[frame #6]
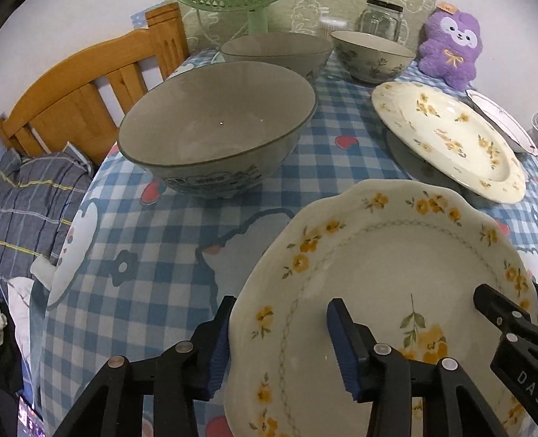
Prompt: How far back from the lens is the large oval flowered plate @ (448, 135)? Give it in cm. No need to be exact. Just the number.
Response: 22

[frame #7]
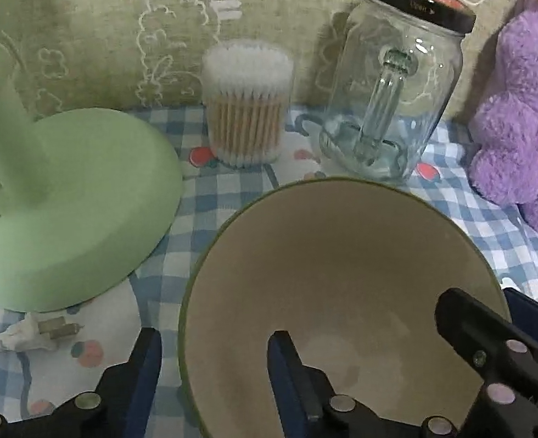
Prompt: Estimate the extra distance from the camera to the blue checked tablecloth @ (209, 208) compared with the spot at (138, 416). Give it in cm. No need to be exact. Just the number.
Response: 13

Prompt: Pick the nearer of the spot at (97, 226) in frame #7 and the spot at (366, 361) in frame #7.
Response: spot at (366, 361) in frame #7

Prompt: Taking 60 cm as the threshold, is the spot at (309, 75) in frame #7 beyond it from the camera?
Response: Nope.

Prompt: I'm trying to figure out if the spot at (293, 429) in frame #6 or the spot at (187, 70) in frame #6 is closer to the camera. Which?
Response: spot at (293, 429) in frame #6

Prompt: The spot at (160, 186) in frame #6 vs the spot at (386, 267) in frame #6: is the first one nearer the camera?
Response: Nope.

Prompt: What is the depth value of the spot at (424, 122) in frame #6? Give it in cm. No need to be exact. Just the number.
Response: 22

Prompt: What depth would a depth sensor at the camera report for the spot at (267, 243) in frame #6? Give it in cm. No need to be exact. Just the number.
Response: 15

